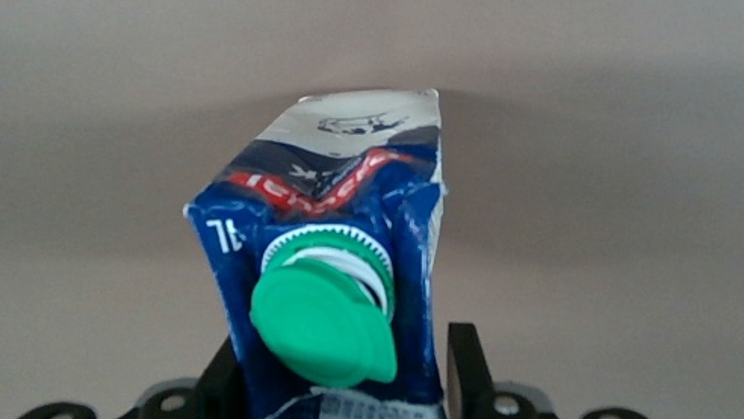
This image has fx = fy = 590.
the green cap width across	3.6 centimeters.
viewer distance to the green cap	12.7 centimeters.
